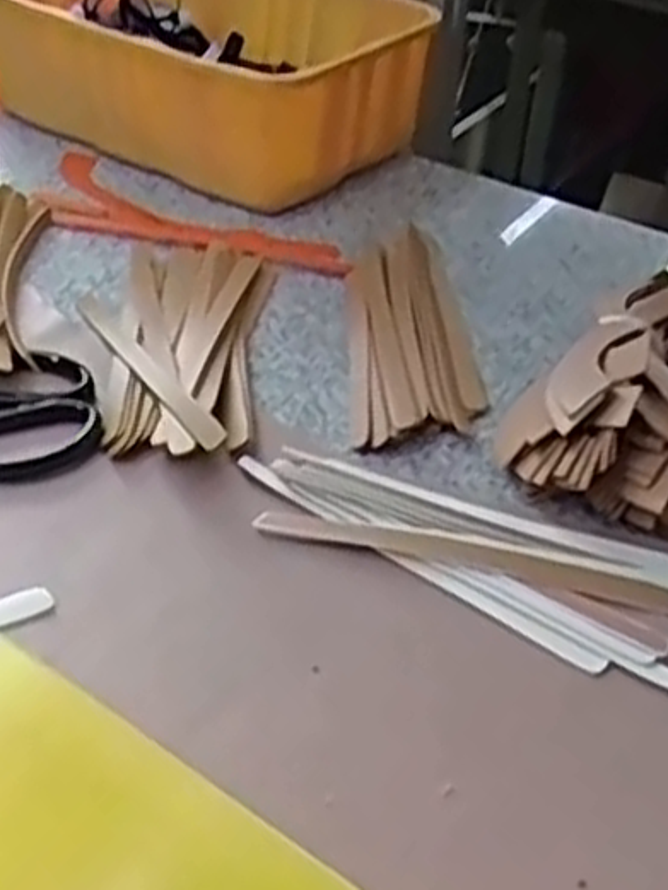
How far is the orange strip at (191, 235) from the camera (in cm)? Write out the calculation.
Edges: (59, 168), (343, 276)
Actual span ≈ 20.4 cm
Span in the image = sqrt((343 - 59)^2 + (276 - 168)^2) = 304 px
Focal length ≈ 1210 px
Depth = focal length * actual span / span in the image = 1210 * 20.4 / 304 = 81.2 cm
